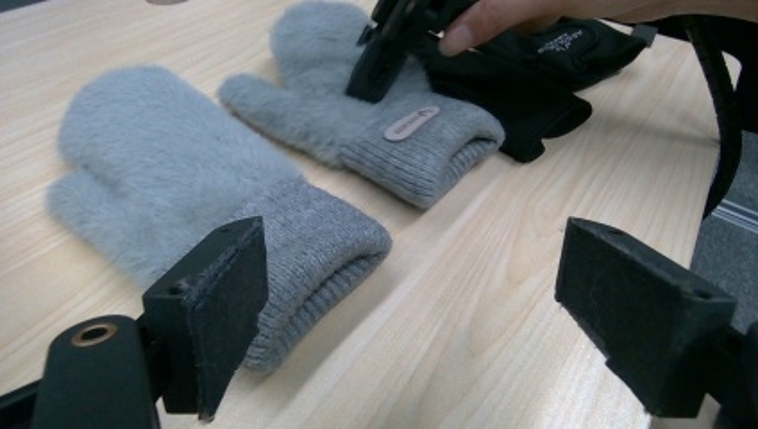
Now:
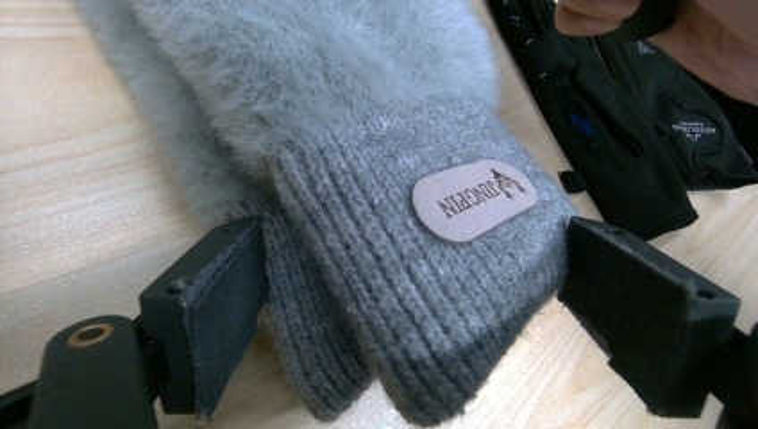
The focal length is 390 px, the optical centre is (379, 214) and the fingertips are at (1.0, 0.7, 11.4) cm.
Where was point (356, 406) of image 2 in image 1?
[312, 378]
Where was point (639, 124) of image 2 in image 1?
[503, 68]
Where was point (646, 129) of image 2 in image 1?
[512, 68]
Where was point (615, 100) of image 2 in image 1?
[477, 64]
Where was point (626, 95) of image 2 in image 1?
[487, 55]
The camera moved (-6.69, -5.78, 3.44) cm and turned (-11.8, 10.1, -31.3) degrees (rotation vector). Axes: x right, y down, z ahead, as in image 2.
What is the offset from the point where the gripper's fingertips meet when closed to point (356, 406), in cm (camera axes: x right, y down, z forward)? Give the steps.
Same point in image 1: (312, 378)
Lens distortion: small
Corrected for the turn = (312, 378) rotated by (11.8, -10.1, 31.3) degrees = (190, 224)
Shift in y = 224 - 406 = -182 px
Pixels from centre = 224 - 214 = 10 px
Depth = (focal length * move down - pixels from centre * move ahead) / shift = (390 * (-5.78) - 10 * 3.44) / (-182) = (-2254.2 - 34.4) / (-182) = -2288.6 / (-182) = 12.6 cm
Right of the camera = (x - centre x) * depth / focal length = (356 - 379) * 12.6 / 390 = -0.7 cm
Down from the camera = (y - centre y) * depth / focal length = (406 - 214) * 12.6 / 390 = 6.2 cm
From the fingertips = (right, down, depth) - fingertips = (-0.7, 6.2, 12.6) - (1.0, 0.7, 11.4) = (-1.7, 5.5, 1.2) cm
Between the fingers? no
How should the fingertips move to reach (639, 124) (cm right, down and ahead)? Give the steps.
Same point in image 1: (503, 68)
Lens distortion: small
Corrected for the turn = (503, 68) rotated by (11.8, -10.1, 31.3) degrees = (520, 57)
Shift in x = 520 - 639 = -119 px
Pixels from centre = 520 - 379 = 141 px
Depth = (focal length * move right - pixels from centre * move ahead) / shift = (390 * (-6.69) - 141 * 3.44) / (-119) = (-2609.1 - 485.04) / (-119) = -3094.14 / (-119) = 26.0 cm
Right of the camera ~ 17.5 cm
Down from the camera ~ -6.1 cm
From the fingertips = (right, down, depth) - fingertips = (17.5, -6.1, 26.0) - (1.0, 0.7, 11.4) = (16.5, -6.8, 14.6) cm
Between the fingers? no
